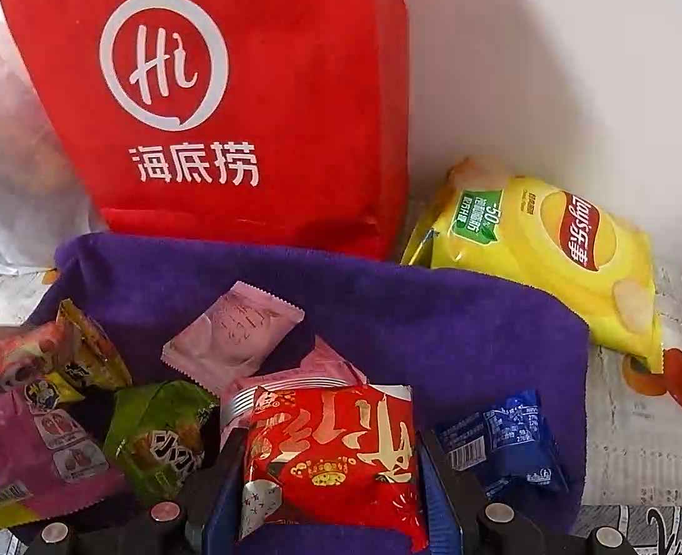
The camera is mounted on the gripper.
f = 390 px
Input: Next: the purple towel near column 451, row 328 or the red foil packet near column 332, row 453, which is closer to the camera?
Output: red foil packet
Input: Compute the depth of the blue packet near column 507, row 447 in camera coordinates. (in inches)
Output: 5.5
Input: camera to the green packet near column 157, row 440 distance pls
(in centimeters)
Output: 13.7
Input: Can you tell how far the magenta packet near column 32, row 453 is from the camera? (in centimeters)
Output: 12.8
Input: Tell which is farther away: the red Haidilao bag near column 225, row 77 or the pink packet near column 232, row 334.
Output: pink packet
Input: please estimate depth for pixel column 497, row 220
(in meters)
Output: 0.221
